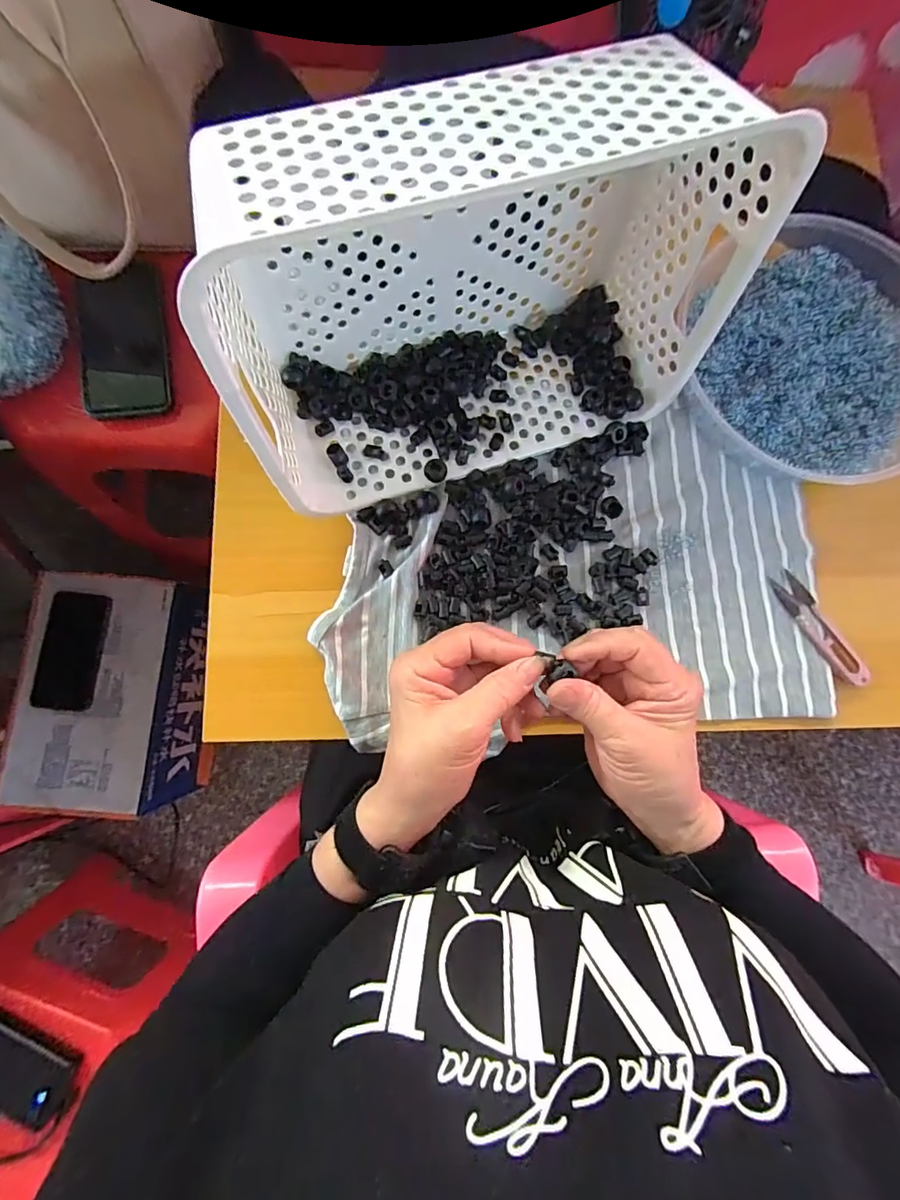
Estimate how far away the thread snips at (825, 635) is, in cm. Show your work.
Edge pixels: (782, 574), (866, 686)
Physical size ~ 10.8 cm
Apparent size = sqrt((866 - 782)**2 + (686 - 574)**2) = 140 px
Focal length ~ 490 px
Depth = focal length * physical size / apparent size = 490 * 10.8 / 140 = 37.8 cm
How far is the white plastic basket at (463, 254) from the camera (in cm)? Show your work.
Edge pixels: (176, 291), (819, 160)
Physical size ~ 40.9 cm
Apparent size = sqrt((819 - 176)**2 + (291 - 160)**2) = 656 px
Depth = focal length * physical size / apparent size = 490 * 40.9 / 656 = 30.6 cm
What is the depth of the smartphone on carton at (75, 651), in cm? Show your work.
Edge pixels: (83, 592), (57, 711)
Physical size ~ 17.5 cm
Apparent size = sqrt((83 - 57)**2 + (711 - 592)**2) = 122 px
Depth = focal length * physical size / apparent size = 490 * 17.5 / 122 = 70.3 cm
